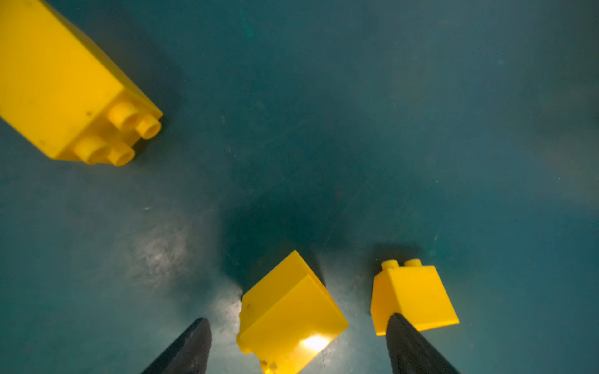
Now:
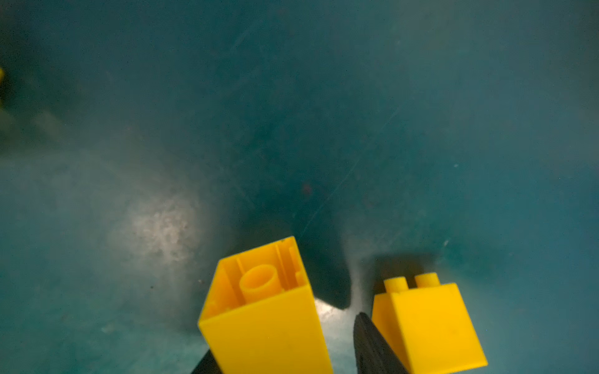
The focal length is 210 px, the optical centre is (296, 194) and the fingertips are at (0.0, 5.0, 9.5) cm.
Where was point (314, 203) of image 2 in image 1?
[343, 204]
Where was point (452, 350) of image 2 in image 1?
[433, 310]
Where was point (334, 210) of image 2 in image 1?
[356, 209]
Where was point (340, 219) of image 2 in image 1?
[359, 216]
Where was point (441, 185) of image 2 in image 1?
[428, 195]
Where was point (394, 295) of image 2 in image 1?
[389, 270]
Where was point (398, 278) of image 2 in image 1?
[392, 260]
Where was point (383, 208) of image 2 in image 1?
[389, 209]
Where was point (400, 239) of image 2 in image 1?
[401, 234]
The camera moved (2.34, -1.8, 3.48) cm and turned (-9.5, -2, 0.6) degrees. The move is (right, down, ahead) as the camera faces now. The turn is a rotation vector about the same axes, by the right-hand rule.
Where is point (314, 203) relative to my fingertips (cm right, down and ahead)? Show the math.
In image 1: (343, 204)
Lens distortion: small
Corrected for the turn = (343, 204) rotated by (9.5, 2, -0.6) degrees = (351, 168)
Shift in x = 351 - 314 = 37 px
Pixels from centre = 351 - 296 = 55 px
Depth = (focal length * move right - pixels from centre * move ahead) / shift = (210 * 2.34 - 55 * 3.48) / 37 = (491.4 - 191.4) / 37 = 300 / 37 = 8.1 cm
Right of the camera = (x - centre x) * depth / focal length = (314 - 296) * 8.1 / 210 = 0.7 cm
Down from the camera = (y - centre y) * depth / focal length = (203 - 194) * 8.1 / 210 = 0.3 cm
From the fingertips = (right, down, depth) - fingertips = (0.7, 0.3, 8.1) - (0.0, 5.0, 9.5) = (0.7, -4.7, -1.4) cm
Between the fingers? no
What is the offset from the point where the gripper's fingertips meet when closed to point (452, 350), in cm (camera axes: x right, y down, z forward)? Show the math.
In image 1: (433, 310)
Lens distortion: small
Corrected for the turn = (433, 310) rotated by (9.5, 2, -0.6) degrees = (434, 269)
Shift in y = 269 - 350 = -81 px
Pixels from centre = 269 - 194 = 75 px
Depth = (focal length * move down - pixels from centre * move ahead) / shift = (210 * (-1.8) - 75 * 3.48) / (-81) = (-378 - 261) / (-81) = -639 / (-81) = 7.9 cm
Right of the camera ~ 5.9 cm
Down from the camera ~ 5.5 cm
From the fingertips = (right, down, depth) - fingertips = (5.9, 5.5, 7.9) - (0.0, 5.0, 9.5) = (5.9, 0.5, -1.6) cm
Between the fingers? no
